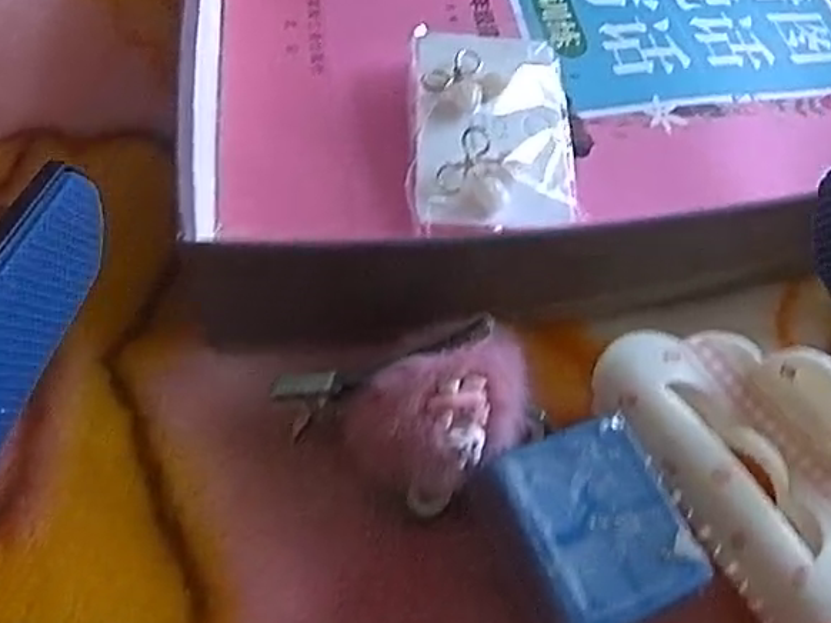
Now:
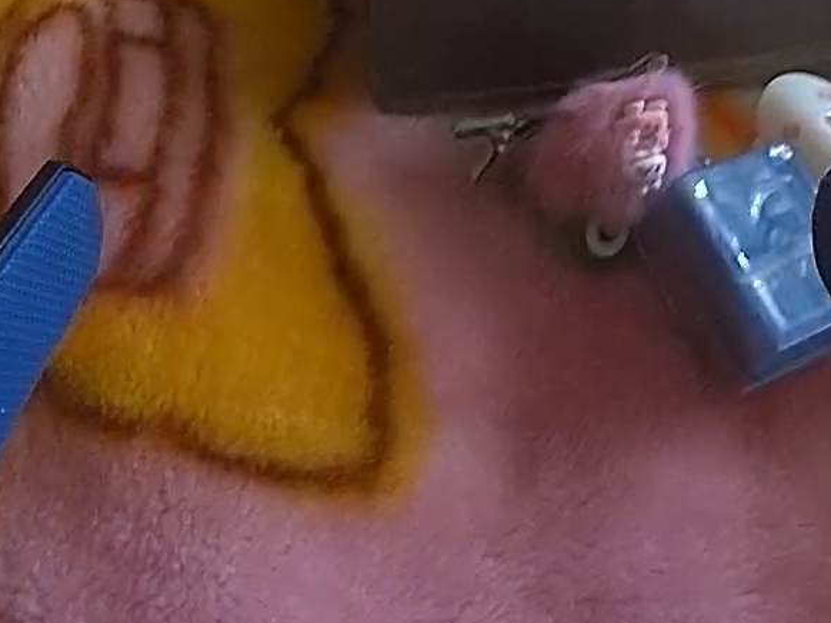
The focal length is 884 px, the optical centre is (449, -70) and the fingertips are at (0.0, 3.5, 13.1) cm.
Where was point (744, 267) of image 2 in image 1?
[555, 556]
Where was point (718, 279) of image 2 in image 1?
[529, 564]
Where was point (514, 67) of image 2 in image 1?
[343, 319]
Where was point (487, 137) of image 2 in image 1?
[304, 402]
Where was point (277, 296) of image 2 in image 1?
[102, 543]
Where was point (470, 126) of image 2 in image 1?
[288, 388]
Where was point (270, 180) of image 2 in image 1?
[97, 425]
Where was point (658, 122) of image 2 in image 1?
[475, 402]
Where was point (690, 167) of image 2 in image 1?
[512, 442]
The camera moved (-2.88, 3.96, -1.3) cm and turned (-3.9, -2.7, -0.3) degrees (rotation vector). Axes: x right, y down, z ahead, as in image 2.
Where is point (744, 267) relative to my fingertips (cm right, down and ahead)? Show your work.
In image 1: (555, 556)
Lens distortion: too large to triangulate
Depth by eye ≈ 14.4 cm
Right of the camera ≈ 5.3 cm
Down from the camera ≈ 6.0 cm
From the fingertips = (right, down, depth) - fingertips = (5.3, 6.0, 14.4) - (0.0, 3.5, 13.1) = (5.3, 2.5, 1.3) cm
Between the fingers? no
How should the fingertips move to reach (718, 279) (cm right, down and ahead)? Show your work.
In image 1: (529, 564)
Lens distortion: too large to triangulate
Depth by eye ≈ 14.5 cm
Right of the camera ≈ 4.9 cm
Down from the camera ≈ 6.3 cm
From the fingertips = (right, down, depth) - fingertips = (4.9, 6.3, 14.5) - (0.0, 3.5, 13.1) = (4.9, 2.8, 1.4) cm
Between the fingers? no
